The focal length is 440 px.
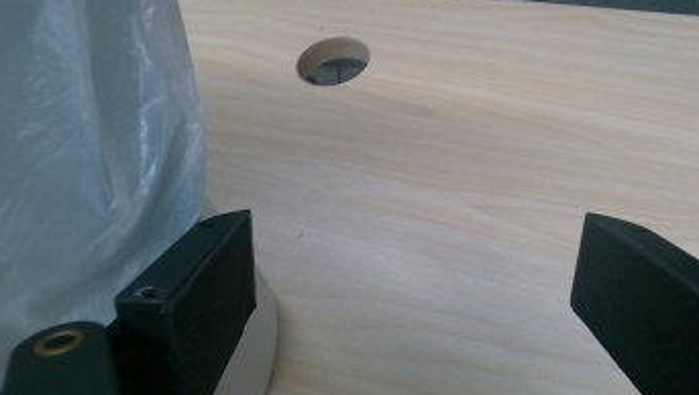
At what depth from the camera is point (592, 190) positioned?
0.678 feet

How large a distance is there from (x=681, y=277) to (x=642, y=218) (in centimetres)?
15.1

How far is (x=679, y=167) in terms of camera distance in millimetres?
203

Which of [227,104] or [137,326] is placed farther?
[227,104]

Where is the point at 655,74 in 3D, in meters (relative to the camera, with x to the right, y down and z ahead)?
(0.168, -0.068, 0.234)

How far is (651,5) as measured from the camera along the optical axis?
1.225 meters

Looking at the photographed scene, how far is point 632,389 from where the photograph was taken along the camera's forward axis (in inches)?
6.22

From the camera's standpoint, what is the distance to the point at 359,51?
0.952 feet

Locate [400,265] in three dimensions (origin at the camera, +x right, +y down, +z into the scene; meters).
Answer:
(0.024, 0.032, 0.205)

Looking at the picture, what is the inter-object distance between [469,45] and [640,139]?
11.3 cm

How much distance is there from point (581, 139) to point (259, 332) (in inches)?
7.30

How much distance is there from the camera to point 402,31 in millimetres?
293

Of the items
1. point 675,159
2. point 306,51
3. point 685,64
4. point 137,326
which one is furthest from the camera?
point 306,51

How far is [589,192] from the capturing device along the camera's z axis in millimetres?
207

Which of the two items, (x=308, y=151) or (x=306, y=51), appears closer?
(x=308, y=151)

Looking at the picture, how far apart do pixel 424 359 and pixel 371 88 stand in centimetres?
16.1

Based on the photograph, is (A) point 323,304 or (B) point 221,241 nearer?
(B) point 221,241

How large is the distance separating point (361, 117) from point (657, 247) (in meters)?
0.196

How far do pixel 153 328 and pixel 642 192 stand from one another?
216mm

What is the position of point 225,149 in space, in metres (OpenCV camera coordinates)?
(-0.073, -0.028, 0.265)

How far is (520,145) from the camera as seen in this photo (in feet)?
0.750

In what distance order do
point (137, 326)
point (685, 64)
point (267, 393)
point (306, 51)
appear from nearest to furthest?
point (137, 326), point (267, 393), point (685, 64), point (306, 51)

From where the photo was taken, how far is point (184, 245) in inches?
3.23
